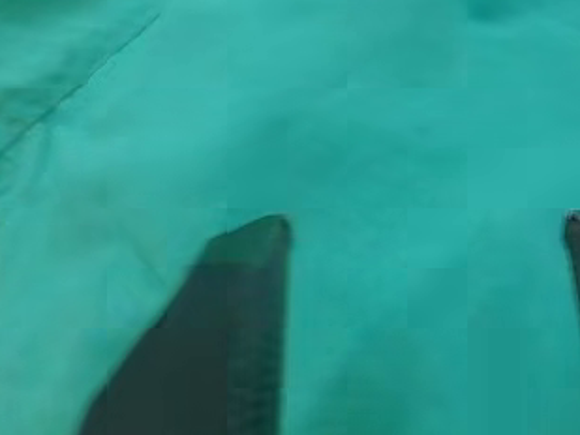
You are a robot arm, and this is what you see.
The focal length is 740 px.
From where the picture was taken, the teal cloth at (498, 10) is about 0.147 m away.
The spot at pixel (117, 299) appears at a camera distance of 0.140 m.
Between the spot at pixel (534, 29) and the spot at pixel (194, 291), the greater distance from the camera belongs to the spot at pixel (534, 29).
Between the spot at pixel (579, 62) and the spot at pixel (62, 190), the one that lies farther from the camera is the spot at pixel (62, 190).
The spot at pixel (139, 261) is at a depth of 0.142 m.
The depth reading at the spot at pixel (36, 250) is 0.154 m.
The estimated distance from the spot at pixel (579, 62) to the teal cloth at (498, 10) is 0.021 m.
